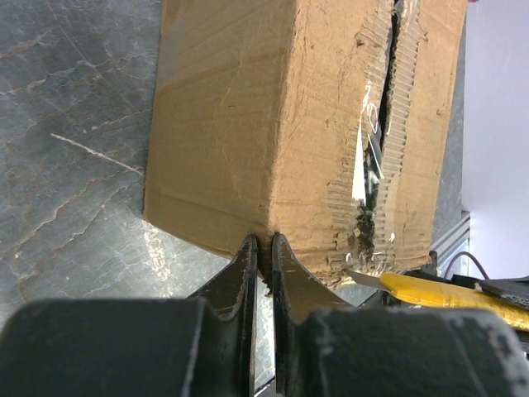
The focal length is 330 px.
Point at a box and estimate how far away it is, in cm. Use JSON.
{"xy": [270, 87], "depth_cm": 13.7}
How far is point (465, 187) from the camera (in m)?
0.78
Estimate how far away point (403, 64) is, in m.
0.18
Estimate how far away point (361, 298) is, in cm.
51.5
